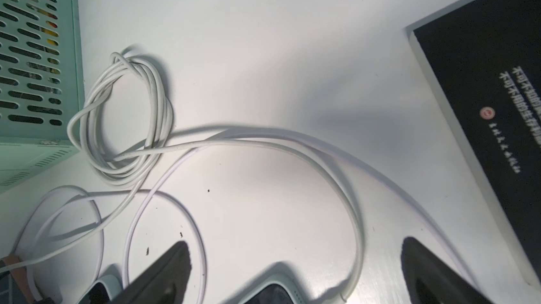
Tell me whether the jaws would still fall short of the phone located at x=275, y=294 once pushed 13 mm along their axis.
yes
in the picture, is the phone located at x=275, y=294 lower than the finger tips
yes
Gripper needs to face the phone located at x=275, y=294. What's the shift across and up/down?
12 mm to the left; 80 mm down
